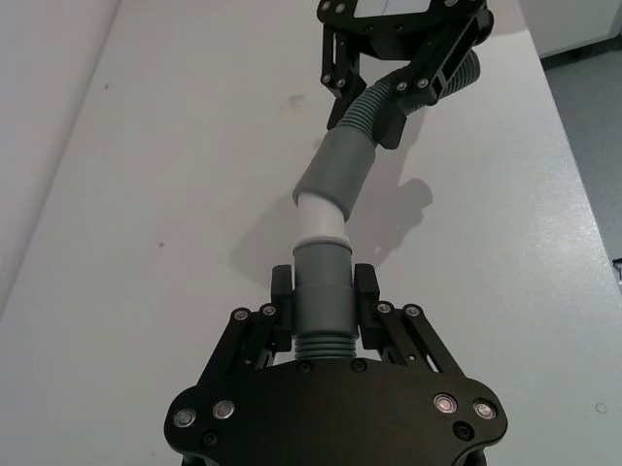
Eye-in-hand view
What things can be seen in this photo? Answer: Two black grippers are holding grey tube-like parts with a white piece between them, above a pale tabletop.
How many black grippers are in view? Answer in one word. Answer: Two
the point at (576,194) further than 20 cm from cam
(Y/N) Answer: Y
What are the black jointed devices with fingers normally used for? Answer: Gripping and holding objects
